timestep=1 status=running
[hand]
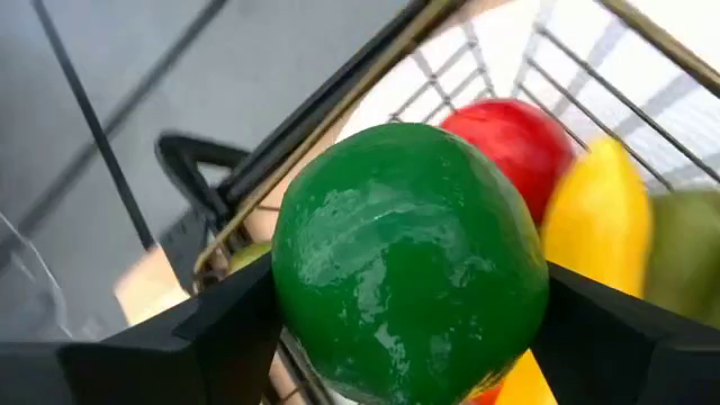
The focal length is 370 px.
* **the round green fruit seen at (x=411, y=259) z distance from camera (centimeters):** 6.8
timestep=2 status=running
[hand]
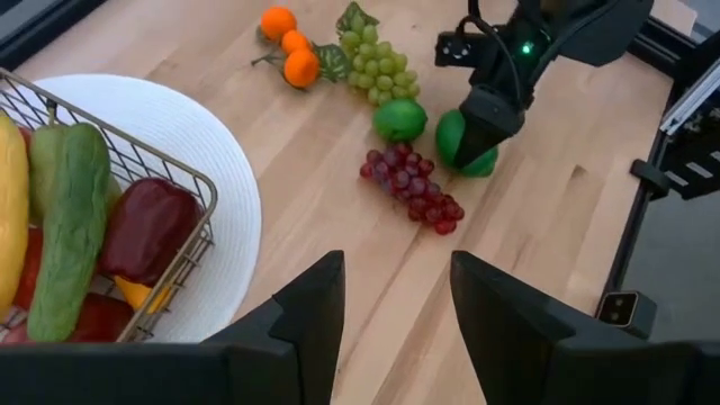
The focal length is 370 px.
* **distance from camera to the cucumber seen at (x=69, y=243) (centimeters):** 24.9
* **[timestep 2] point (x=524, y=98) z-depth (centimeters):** 34.4
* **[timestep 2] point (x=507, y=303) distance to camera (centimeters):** 7.1
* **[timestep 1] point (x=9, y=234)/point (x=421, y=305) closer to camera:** point (x=421, y=305)
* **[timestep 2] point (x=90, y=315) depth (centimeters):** 27.9
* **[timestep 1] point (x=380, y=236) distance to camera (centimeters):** 7.0
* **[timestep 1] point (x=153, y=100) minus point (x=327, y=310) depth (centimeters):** 148.9
